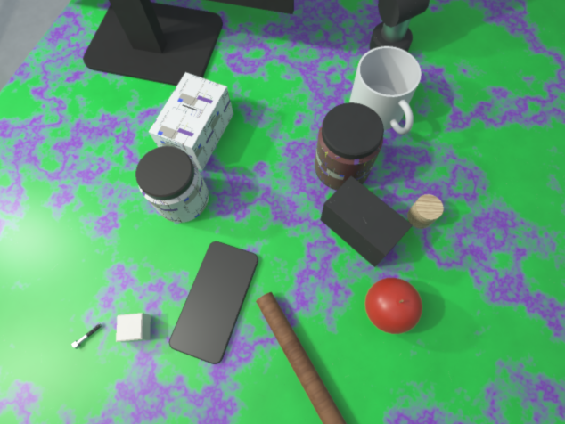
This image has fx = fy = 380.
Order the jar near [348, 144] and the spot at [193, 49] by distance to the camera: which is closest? jar near [348, 144]
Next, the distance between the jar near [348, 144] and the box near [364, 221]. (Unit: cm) 10.1
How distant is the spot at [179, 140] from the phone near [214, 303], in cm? 23.3
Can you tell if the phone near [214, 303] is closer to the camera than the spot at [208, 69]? Yep.
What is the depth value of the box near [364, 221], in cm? 49.5
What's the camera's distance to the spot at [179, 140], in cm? 53.9
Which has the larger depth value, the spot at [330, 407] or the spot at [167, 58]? spot at [167, 58]
